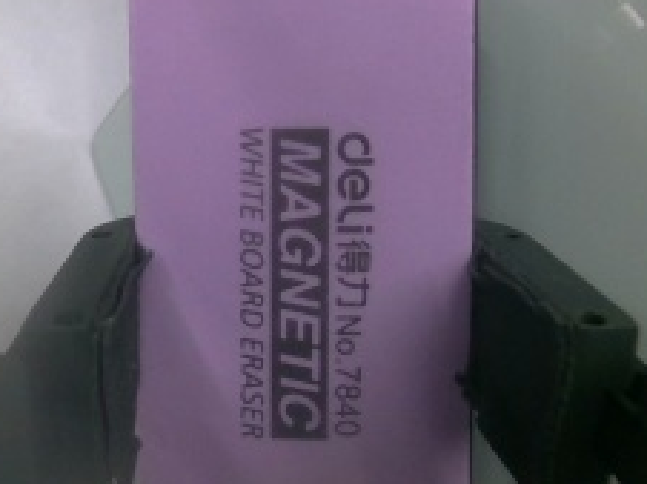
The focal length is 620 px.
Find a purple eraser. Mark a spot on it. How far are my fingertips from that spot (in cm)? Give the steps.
Where the fingertips would meet: at (291, 262), depth: about 11.2 cm
Purple eraser: at (304, 1), depth: about 7.9 cm
Forward = object depth - fingertip depth = 7.9 - 11.2 = -3.3 cm
Right of the fingertips: about -0.1 cm
Down from the fingertips: about -3.5 cm
Total distance = sqrt(forward^2 + right^2 + down^2) = sqrt((-3.3)^2 + (-0.1)^2 + (-3.5)^2) = 4.8 cm
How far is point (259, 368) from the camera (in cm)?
8.0
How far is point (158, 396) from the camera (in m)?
0.08
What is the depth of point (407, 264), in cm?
7.8
